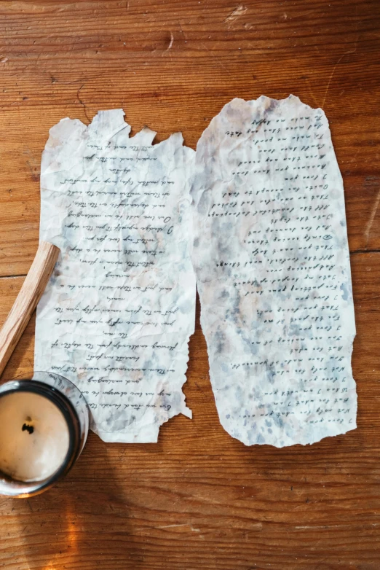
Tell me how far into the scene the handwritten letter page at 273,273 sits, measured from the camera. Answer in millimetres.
Somewhere near 432mm.
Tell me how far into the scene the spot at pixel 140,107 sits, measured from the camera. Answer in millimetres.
Somewhere near 437mm.
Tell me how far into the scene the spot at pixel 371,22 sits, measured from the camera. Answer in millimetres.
Somewhere near 428mm.
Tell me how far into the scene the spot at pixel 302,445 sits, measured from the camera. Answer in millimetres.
Somewhere near 428mm.
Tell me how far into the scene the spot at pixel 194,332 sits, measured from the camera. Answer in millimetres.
Somewhere near 433mm.
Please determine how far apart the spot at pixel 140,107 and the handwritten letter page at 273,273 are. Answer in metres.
roughly 0.168m
